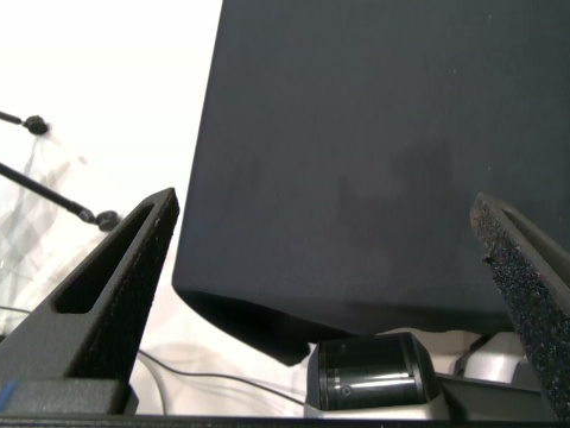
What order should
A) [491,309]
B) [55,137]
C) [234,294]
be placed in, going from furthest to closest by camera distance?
[55,137] → [234,294] → [491,309]

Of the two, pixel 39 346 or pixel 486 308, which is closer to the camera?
pixel 39 346

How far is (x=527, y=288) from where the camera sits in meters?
0.09

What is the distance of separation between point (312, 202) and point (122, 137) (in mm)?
1387

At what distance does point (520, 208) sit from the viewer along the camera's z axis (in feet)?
1.17

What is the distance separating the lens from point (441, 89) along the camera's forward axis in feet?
1.36

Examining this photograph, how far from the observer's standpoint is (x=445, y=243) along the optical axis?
1.219 ft

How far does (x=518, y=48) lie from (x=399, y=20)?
5.34 inches

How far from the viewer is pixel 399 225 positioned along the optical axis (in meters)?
0.39

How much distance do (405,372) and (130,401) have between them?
0.669 ft

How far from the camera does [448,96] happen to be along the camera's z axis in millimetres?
411

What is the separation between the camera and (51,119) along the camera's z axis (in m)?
1.78

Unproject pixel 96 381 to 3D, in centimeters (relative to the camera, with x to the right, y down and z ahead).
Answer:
(-3.3, 2.9, 6.7)

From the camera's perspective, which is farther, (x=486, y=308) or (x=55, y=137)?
(x=55, y=137)

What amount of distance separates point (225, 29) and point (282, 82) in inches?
5.44

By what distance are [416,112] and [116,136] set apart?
1.47 meters

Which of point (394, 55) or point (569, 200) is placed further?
point (394, 55)

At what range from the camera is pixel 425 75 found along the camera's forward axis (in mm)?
426

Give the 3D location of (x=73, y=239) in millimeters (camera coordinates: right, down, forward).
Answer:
(-845, 102, 1548)

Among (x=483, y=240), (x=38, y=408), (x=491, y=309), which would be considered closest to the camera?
(x=38, y=408)

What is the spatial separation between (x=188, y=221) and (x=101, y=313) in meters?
0.41

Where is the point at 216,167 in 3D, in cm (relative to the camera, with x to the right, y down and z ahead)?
(-8.5, -5.9, 48.4)

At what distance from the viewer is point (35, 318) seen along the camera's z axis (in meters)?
0.08
